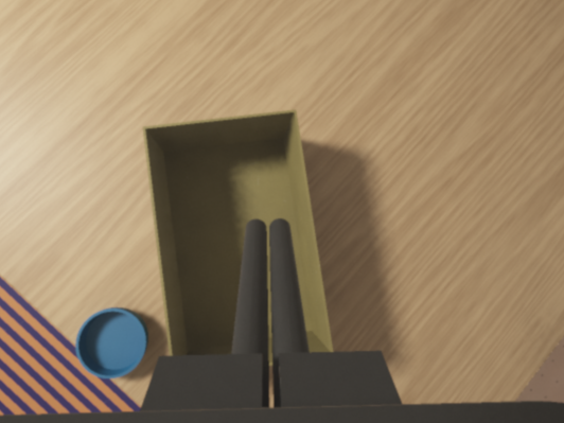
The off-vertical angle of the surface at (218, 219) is 90 degrees.
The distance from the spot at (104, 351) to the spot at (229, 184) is 172 millimetres.
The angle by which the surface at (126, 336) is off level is 0 degrees.
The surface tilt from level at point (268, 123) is 90 degrees.
